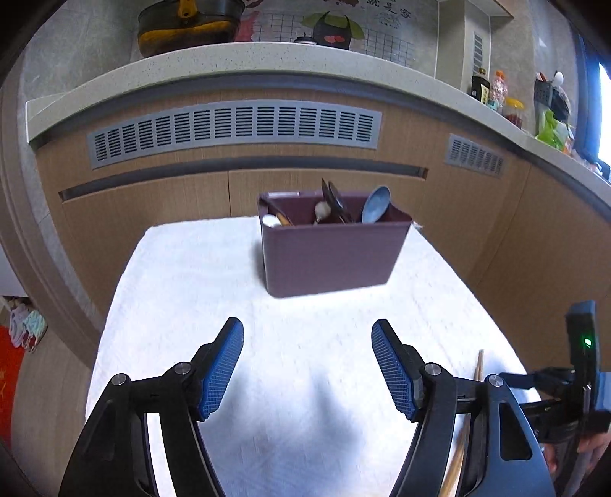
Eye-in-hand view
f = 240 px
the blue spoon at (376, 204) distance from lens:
0.318 m.
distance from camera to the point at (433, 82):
0.318 m.
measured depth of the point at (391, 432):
0.166 m.
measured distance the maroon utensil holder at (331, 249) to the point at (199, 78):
0.358 m.
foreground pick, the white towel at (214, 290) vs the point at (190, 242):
The white towel at (214, 290).
